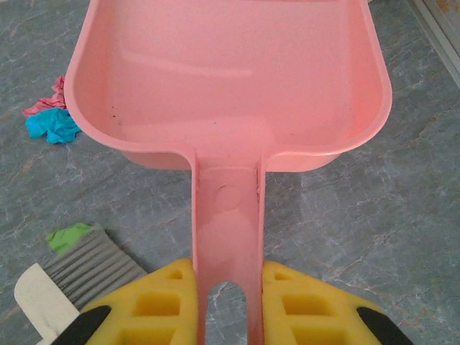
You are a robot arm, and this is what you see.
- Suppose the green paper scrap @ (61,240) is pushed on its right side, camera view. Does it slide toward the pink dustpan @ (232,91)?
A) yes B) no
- B
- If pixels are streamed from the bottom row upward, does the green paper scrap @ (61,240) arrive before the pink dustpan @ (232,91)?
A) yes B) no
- A
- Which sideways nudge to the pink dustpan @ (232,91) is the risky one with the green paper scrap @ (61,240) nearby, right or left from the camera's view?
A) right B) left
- B
